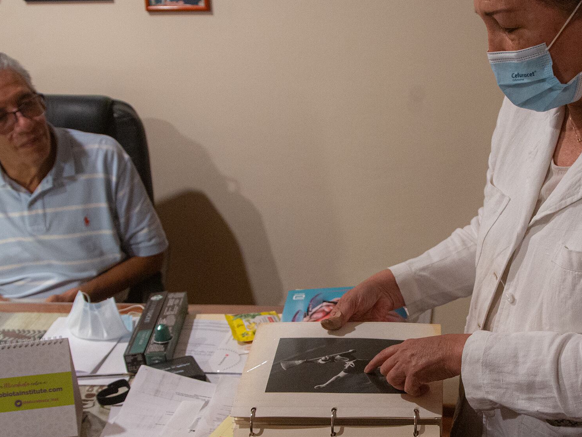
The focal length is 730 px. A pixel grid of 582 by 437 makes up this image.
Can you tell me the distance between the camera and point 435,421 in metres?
0.98

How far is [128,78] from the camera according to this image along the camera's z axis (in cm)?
243

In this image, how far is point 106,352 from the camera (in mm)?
1557

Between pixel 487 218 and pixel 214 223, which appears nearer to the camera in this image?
pixel 487 218

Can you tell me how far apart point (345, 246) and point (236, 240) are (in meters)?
0.37

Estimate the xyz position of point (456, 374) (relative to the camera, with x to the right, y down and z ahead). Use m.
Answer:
(0.23, 0.21, 0.98)

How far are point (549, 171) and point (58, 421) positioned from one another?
882 millimetres

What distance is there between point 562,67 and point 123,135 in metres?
1.51

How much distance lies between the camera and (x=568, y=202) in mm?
937

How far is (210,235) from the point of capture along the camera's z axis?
2.54m

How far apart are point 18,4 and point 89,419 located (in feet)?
5.12

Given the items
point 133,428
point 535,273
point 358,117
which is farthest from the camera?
point 358,117

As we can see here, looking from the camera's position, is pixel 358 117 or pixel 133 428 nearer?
pixel 133 428

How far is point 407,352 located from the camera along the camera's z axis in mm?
1002

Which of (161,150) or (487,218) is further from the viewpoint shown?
(161,150)

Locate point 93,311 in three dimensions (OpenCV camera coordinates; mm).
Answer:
(-415, 200, 1618)

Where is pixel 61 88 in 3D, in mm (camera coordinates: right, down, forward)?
(-711, -401, 2474)

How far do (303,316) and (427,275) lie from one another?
287mm

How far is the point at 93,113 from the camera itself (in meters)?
2.17

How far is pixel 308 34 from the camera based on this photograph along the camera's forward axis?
2.28 meters

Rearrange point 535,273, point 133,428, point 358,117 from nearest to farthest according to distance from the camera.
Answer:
point 535,273 → point 133,428 → point 358,117

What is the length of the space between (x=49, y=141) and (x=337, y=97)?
84 centimetres

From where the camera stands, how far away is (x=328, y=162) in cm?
240
